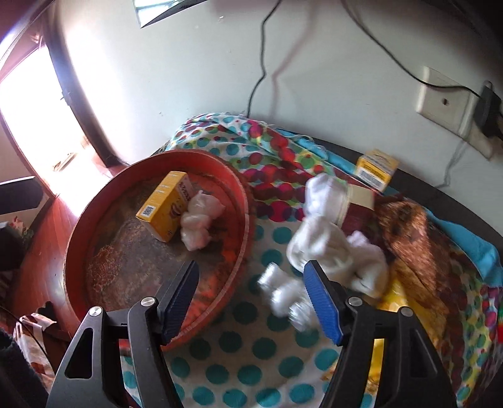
Question: distance from the brown patterned cloth seen at (412, 238) to the small cream box seen at (362, 196)?
Answer: 7.7 cm

Question: what depth is the round red tray seen at (242, 195) at
Answer: 22.8 cm

Question: the small cream box seen at (362, 196) or the yellow box seen at (163, 204) nearer to camera
Answer: the small cream box

Question: quick check: the white plastic bag seen at (198, 223) or the spotted cloth seen at (251, 345) closer to cam?
Answer: the spotted cloth

